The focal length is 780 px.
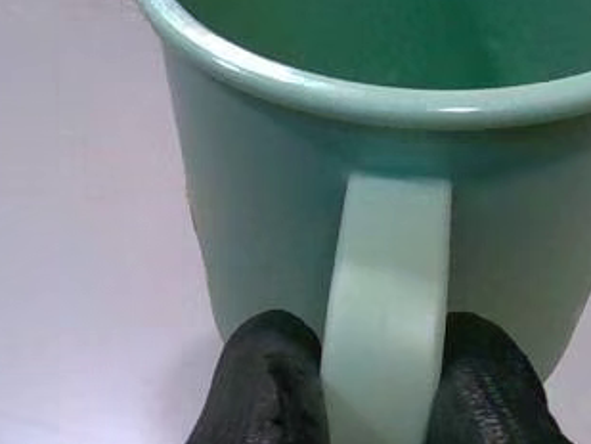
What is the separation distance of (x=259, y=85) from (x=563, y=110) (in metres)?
0.033

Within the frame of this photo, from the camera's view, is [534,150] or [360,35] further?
[360,35]

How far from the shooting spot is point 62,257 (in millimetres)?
390

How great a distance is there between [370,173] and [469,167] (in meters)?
0.011

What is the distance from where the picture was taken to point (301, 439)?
66 mm

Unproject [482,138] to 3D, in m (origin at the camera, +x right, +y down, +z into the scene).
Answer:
(0.020, -0.009, 0.084)

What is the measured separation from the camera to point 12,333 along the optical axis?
0.336m

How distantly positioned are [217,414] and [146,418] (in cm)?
23.7

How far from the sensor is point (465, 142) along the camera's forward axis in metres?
0.085

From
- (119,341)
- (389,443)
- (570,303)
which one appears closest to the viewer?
(389,443)

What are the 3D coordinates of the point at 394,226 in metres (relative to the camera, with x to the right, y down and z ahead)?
(0.011, 0.001, 0.083)

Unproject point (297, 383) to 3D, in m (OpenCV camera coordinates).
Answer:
(0.000, 0.015, 0.073)

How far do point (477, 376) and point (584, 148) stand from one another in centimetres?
3.3

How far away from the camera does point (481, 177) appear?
0.088 m

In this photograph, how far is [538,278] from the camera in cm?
10.9

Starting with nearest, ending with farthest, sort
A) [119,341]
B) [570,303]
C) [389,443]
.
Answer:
[389,443] → [570,303] → [119,341]

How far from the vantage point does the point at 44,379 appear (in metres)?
0.311

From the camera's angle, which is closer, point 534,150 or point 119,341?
point 534,150

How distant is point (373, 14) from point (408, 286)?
0.309 feet

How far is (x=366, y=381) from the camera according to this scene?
75 millimetres

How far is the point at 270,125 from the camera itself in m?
0.093

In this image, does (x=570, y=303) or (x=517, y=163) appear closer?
(x=517, y=163)
